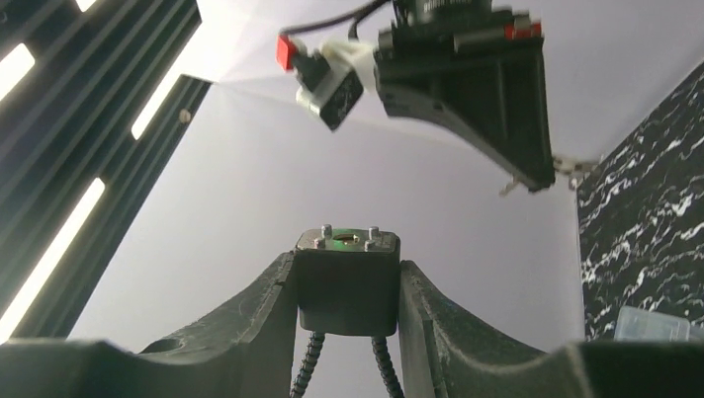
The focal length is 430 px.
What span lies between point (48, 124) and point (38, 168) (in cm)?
22.4

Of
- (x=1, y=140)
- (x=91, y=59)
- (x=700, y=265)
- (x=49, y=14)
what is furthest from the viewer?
(x=91, y=59)

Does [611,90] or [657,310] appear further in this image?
[611,90]

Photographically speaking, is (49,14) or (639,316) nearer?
(639,316)

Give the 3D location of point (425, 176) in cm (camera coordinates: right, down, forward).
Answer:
(17.9, -5.4, 104.4)

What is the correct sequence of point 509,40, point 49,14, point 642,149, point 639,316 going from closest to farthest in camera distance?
point 509,40
point 639,316
point 642,149
point 49,14

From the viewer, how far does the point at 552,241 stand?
0.990 metres

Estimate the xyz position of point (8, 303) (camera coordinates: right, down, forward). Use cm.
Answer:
(-160.6, 49.0, 196.4)

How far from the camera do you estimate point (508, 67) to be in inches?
10.18

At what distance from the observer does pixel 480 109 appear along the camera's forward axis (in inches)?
10.30

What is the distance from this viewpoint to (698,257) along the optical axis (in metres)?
0.620

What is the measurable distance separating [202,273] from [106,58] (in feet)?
7.311

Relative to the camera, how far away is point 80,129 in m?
2.310

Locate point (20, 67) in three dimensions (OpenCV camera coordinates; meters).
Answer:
(-1.518, -0.601, 1.964)

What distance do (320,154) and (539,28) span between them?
814 mm

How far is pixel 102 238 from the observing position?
2.581m

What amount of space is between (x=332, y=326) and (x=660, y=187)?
820 mm

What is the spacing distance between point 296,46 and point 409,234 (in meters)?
0.706

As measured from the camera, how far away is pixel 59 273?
2284mm

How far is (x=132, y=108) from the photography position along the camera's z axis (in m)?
2.766

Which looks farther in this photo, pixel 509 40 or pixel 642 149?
pixel 642 149

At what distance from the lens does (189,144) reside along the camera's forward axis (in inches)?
39.55

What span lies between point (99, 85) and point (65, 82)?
336 mm
